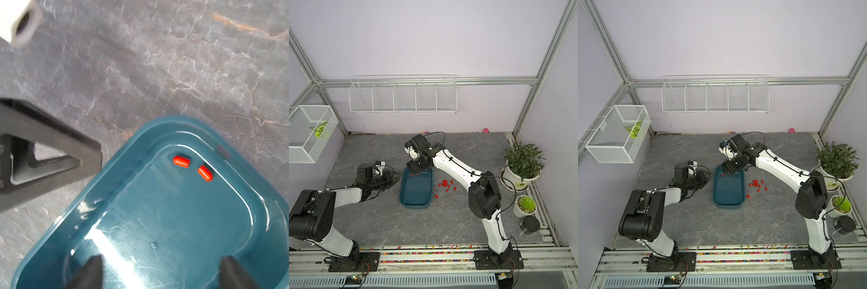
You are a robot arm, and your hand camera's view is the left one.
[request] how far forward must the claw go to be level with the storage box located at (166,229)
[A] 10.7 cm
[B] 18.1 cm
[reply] A
